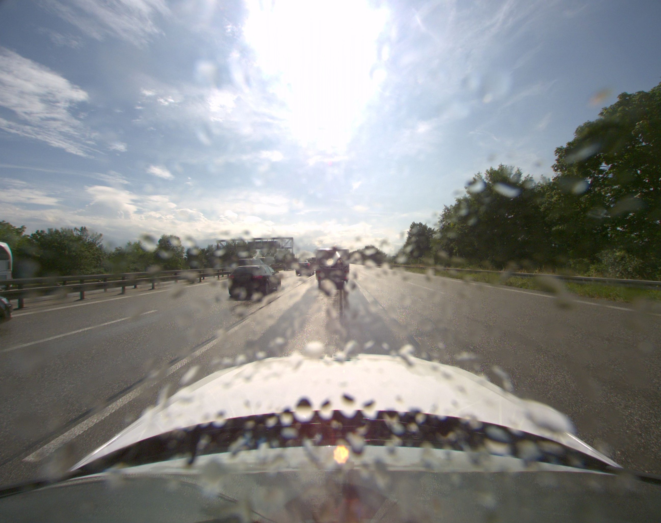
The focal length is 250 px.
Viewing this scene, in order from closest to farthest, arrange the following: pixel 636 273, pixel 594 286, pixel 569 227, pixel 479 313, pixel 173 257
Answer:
pixel 479 313, pixel 594 286, pixel 636 273, pixel 569 227, pixel 173 257

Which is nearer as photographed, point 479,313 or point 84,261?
point 479,313

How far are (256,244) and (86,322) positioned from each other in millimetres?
62219

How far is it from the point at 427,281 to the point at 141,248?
6665 centimetres

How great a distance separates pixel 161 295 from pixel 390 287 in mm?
11570

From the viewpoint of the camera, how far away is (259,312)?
7.43m

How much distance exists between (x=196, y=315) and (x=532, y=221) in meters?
23.7

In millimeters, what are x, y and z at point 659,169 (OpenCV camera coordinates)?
(13317, -3650, 10153)

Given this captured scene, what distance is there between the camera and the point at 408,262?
151 feet

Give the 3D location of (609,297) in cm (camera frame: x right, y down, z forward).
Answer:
(1030, 140, 928)

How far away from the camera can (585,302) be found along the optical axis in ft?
27.9

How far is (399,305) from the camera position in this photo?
331 inches

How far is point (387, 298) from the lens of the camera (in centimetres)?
1007

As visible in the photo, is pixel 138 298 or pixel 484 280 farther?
pixel 484 280

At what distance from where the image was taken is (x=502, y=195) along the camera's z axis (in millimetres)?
21052

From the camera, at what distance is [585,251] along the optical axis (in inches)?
581

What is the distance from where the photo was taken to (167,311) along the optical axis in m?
7.83

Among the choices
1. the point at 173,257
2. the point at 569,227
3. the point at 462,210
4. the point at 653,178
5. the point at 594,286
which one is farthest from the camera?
the point at 173,257

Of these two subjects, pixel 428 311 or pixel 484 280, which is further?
pixel 484 280

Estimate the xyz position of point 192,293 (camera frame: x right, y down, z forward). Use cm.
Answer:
(-702, 163, 1217)

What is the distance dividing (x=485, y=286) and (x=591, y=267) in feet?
17.3

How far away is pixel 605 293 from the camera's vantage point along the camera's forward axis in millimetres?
9519

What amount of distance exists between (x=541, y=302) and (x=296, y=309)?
27.6 ft
